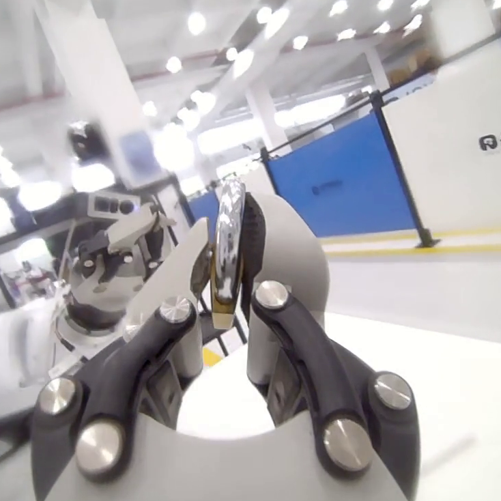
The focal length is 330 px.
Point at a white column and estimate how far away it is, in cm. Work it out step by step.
Location: (100, 89)
Opposite edges: (61, 70), (117, 48)
Span in the image = √((117 − 61)² + (70 − 48)²) = 60 px
Real span ≈ 51.3 cm
Distance = focal length × real span ÷ span in the image = 330 × 51.3 ÷ 60 = 282.1 cm
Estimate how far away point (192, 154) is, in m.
6.119
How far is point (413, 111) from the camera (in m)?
2.131
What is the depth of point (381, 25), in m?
6.335
